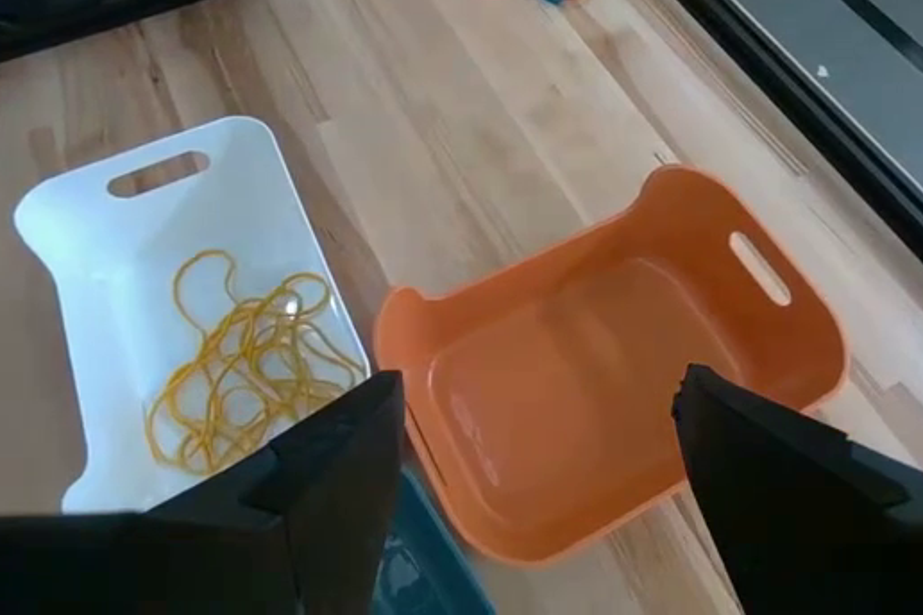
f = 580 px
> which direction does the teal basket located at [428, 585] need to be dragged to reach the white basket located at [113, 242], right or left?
left
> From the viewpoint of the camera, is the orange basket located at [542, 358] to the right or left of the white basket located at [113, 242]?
right
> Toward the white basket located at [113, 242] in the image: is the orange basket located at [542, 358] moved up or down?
up
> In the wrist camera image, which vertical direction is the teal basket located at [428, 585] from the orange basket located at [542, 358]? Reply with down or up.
down
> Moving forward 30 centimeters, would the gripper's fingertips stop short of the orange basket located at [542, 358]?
no
